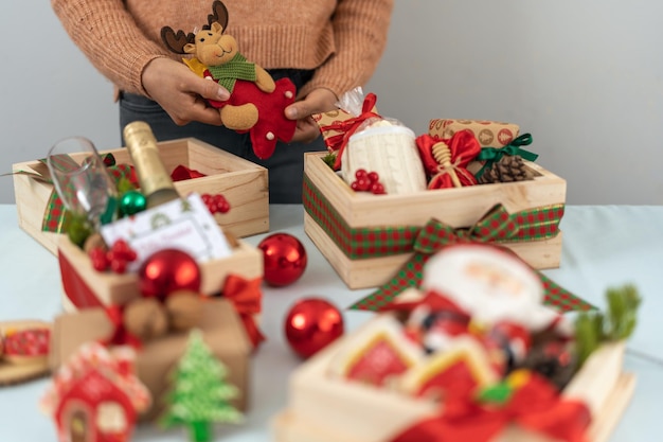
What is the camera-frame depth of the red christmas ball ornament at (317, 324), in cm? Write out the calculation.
Edges: (287, 341), (338, 308)
Real size across the line of sight ≈ 7.2 cm
Size in pixels = √((338 - 287)² + (341 - 308)²) = 61 px
Focal length ≈ 770 px
Distance from the camera = focal length · real size / size in pixels = 770 · 7.2 / 61 = 90.9 cm
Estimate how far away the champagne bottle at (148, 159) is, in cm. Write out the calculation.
Edges: (134, 121), (164, 203)
Real size across the line of sight ≈ 12.1 cm
Size in pixels = √((164 - 134)² + (203 - 121)²) = 87 px
Distance from the camera = focal length · real size / size in pixels = 770 · 12.1 / 87 = 107.1 cm
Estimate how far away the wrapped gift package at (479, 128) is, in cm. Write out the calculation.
Edges: (428, 131), (518, 135)
Real size across the line of sight ≈ 15.4 cm
Size in pixels = √((518 - 428)² + (135 - 131)²) = 90 px
Distance from the camera = focal length · real size / size in pixels = 770 · 15.4 / 90 = 131.8 cm
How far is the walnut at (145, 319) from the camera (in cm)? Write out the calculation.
Edges: (123, 319), (168, 319)
Real size across the line of sight ≈ 4.6 cm
Size in pixels = 168 - 123 = 45 px
Distance from the camera = focal length · real size / size in pixels = 770 · 4.6 / 45 = 78.7 cm
